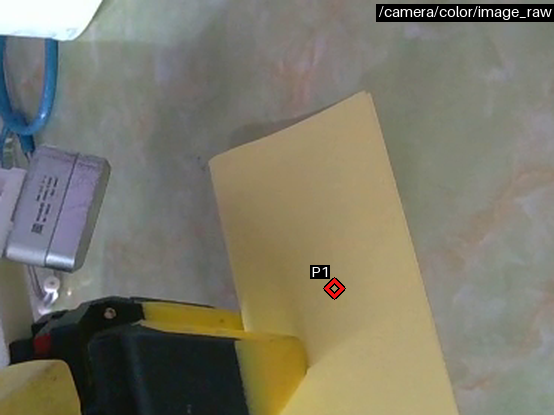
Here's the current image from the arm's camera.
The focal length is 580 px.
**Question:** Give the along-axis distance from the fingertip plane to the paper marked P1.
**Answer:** 121 mm.

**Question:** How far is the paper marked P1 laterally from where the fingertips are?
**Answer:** 9 mm to the left.

